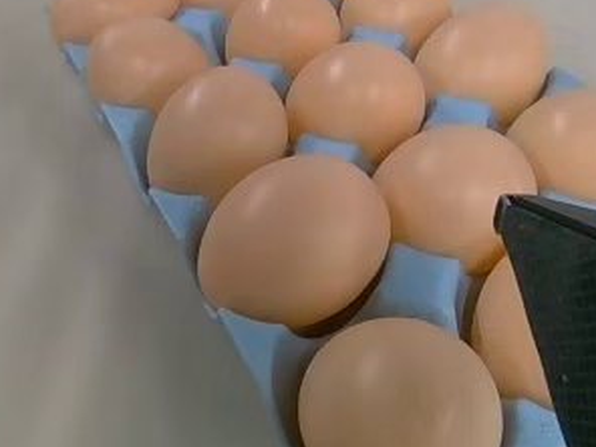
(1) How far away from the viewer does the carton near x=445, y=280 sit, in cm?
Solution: 20.0 cm.
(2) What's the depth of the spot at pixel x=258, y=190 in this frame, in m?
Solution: 0.204 m.
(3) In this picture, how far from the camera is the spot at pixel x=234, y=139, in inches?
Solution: 9.0 in.
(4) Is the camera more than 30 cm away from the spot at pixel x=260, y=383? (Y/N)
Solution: N.
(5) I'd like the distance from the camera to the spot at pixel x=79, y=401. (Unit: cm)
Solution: 20.5 cm.
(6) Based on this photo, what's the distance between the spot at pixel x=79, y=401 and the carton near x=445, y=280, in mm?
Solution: 98 mm.
